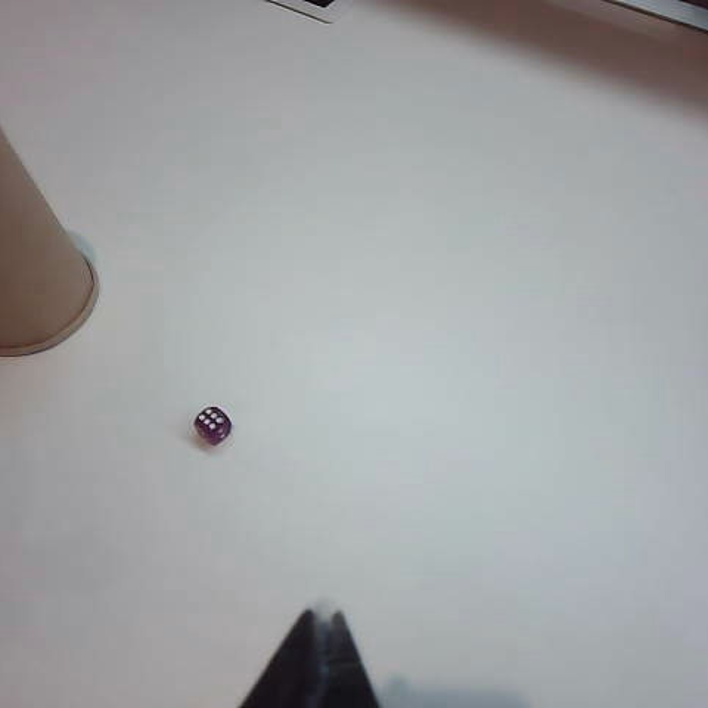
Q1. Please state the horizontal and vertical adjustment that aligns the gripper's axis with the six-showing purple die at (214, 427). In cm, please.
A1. 6.9 cm to the left, 9.9 cm down.

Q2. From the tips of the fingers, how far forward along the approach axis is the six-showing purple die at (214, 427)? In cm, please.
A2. 16.9 cm.

